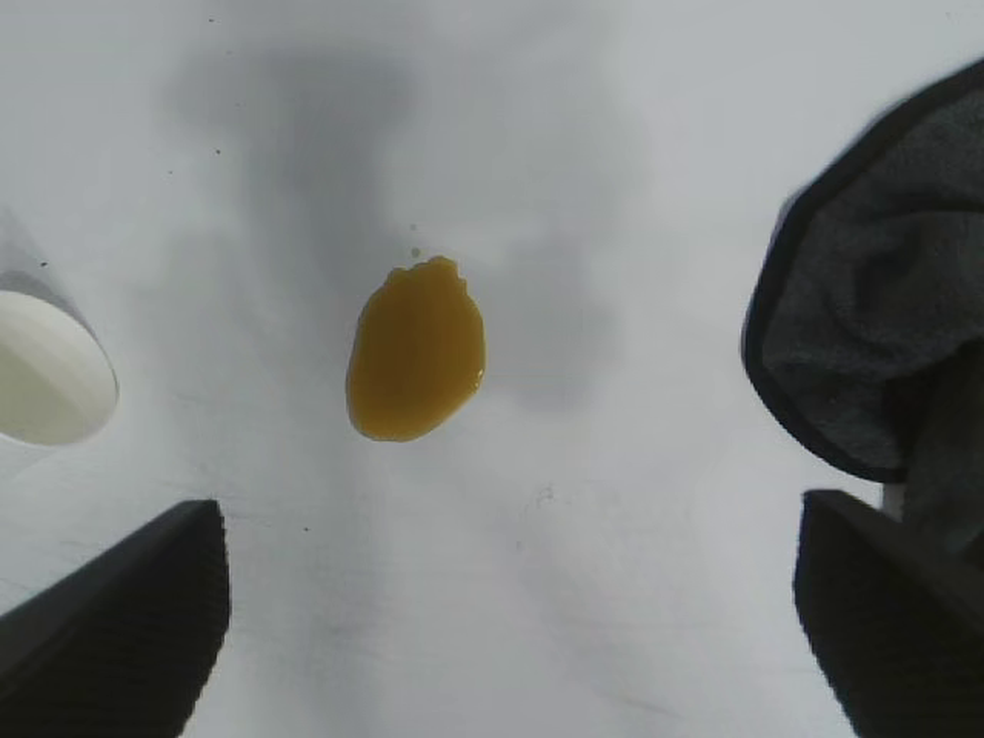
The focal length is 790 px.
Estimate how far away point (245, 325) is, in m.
0.335
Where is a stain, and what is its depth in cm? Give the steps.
Pixel: (414, 349)
Edge pixels: (415, 265), (415, 438)
Size in the image = 438 − 265 = 173 px
Physical size ≈ 6.8 cm
Depth = focal length × physical size / size in the image = 790 × 6.8 / 173 = 31.1 cm
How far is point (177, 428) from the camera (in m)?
0.344
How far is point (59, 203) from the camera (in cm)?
35.8
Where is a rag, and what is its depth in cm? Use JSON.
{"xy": [883, 322], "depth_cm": 24.1}
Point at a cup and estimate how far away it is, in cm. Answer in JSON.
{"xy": [48, 369], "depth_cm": 35.1}
